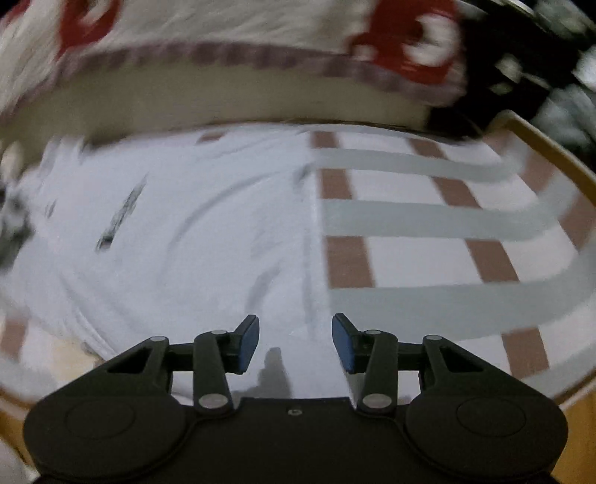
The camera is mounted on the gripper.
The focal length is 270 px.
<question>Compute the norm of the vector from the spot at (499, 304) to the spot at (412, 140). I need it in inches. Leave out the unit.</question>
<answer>13.4</answer>
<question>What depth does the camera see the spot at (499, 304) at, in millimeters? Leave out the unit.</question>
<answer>242</answer>
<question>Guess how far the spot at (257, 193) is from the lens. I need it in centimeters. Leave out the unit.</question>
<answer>34.3</answer>
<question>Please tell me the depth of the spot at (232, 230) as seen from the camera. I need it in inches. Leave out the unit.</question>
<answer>11.8</answer>
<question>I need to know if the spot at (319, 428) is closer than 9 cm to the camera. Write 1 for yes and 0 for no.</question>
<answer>1</answer>
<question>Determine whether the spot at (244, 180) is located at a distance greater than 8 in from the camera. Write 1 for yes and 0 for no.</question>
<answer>1</answer>
